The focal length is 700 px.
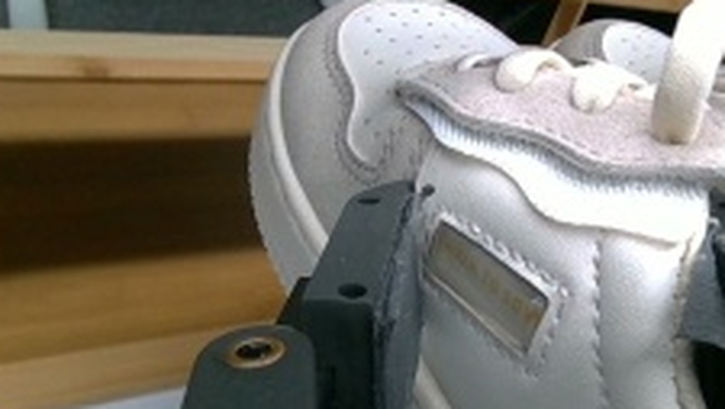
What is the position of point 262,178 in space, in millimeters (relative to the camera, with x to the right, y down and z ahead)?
(-19, -5, 146)

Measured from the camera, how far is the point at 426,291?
98 mm

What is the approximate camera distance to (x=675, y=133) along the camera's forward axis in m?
0.089

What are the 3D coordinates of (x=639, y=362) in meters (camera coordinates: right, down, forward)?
(0.033, 0.019, 0.078)

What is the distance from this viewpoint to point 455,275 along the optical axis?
94mm

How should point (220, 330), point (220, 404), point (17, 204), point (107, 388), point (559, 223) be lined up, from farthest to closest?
point (17, 204), point (220, 330), point (107, 388), point (559, 223), point (220, 404)

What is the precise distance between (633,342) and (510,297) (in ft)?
0.053

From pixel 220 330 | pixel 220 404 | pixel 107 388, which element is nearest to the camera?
pixel 220 404

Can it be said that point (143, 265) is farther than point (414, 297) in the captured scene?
Yes

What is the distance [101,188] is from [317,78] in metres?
0.250

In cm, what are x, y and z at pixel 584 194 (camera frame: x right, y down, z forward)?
(2.9, -0.1, 8.7)

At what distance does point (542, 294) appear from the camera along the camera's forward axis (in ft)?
0.278

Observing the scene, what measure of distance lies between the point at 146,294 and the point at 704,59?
27.6 centimetres

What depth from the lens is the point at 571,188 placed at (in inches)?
3.46

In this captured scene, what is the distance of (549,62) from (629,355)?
5.5 cm

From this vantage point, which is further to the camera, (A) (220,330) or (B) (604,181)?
(A) (220,330)

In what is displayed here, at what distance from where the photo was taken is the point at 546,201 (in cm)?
8.8

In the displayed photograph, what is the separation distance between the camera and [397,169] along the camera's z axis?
0.111 meters

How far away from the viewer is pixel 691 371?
0.249 feet

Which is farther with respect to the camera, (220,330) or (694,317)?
(220,330)

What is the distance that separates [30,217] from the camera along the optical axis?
1.110ft

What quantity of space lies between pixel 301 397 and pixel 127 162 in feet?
1.104
